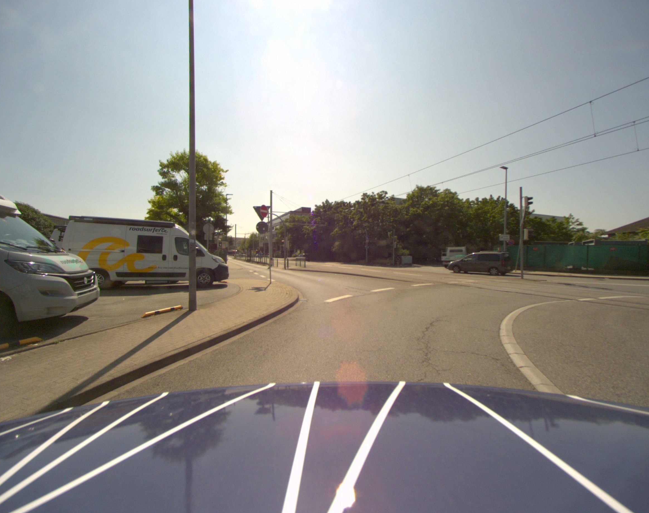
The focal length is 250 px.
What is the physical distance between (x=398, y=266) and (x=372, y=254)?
23.2 feet

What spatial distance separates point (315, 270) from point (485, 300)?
1522 centimetres

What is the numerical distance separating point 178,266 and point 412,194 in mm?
35623

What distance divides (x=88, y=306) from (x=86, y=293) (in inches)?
10.5

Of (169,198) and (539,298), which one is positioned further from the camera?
(169,198)

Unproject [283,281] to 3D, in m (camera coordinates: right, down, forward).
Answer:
(-2.60, 1.54, 15.69)

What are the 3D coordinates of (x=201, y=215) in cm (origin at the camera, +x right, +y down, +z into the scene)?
(-1465, -483, 2970)

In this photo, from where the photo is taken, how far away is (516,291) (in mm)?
11668

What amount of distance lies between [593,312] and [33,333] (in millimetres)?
13519

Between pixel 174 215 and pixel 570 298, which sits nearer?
pixel 570 298

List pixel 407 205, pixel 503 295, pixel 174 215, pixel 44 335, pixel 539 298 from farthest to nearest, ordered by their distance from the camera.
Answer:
pixel 407 205 → pixel 174 215 → pixel 503 295 → pixel 539 298 → pixel 44 335

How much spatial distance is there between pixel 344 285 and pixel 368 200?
29.1 meters

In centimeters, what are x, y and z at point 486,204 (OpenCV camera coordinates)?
(2409, -782, 3838)

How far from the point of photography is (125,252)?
8.90m

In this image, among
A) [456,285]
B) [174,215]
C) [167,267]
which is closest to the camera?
[167,267]

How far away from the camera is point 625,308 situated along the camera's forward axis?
27.3ft

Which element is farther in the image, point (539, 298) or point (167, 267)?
point (539, 298)

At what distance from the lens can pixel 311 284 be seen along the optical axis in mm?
13844

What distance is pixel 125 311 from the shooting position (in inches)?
246

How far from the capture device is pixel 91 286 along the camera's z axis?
5134mm

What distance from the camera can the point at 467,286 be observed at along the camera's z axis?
13.4 meters

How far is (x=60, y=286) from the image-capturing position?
13.6ft

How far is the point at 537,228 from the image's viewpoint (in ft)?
154
